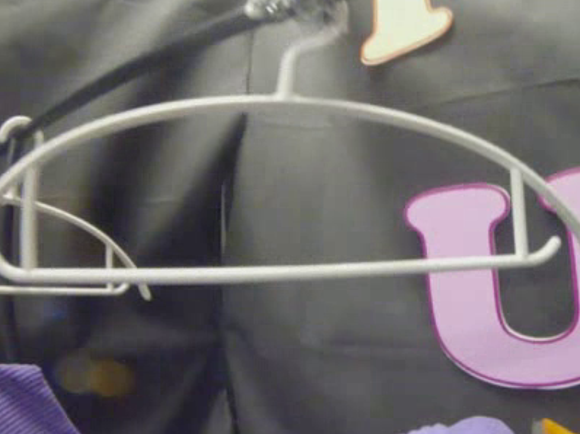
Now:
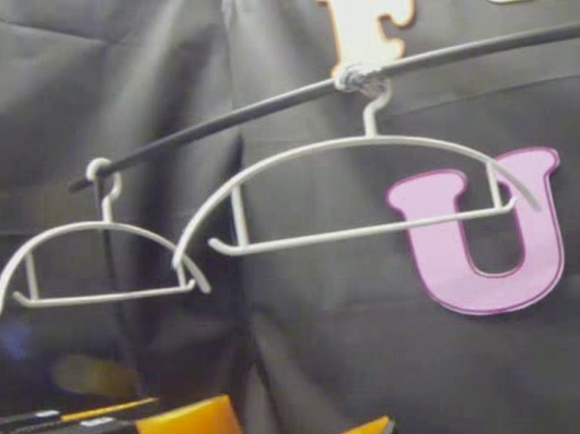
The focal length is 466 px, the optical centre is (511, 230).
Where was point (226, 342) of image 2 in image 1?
[187, 364]
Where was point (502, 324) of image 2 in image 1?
[528, 410]
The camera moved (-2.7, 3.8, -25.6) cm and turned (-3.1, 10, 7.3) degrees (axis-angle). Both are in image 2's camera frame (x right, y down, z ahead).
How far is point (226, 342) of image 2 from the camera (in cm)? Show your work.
Same point in image 1: (187, 364)
Lens distortion: too large to triangulate
Depth ≈ 71.8 cm
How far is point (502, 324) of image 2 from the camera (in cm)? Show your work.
Same point in image 1: (528, 410)
Lens distortion: too large to triangulate
Depth ≈ 79.9 cm
